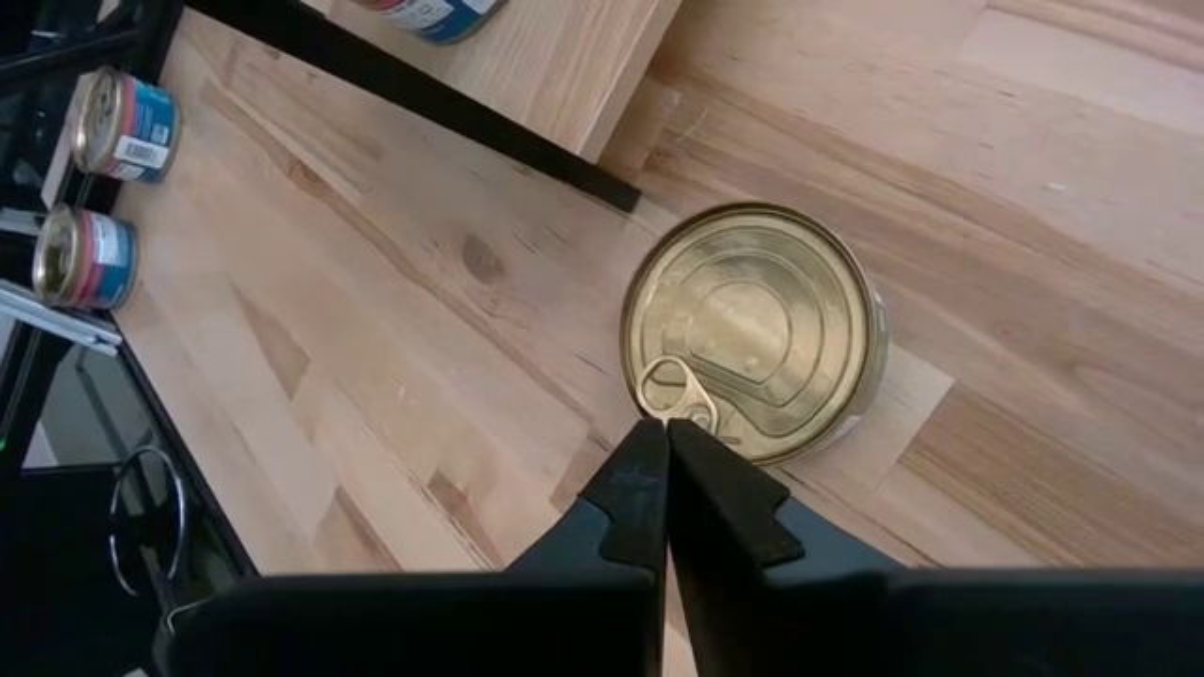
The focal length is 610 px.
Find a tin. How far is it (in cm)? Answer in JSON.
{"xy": [755, 303], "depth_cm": 19.5}
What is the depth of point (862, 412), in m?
0.20
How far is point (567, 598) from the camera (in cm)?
3.5
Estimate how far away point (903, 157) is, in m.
0.20
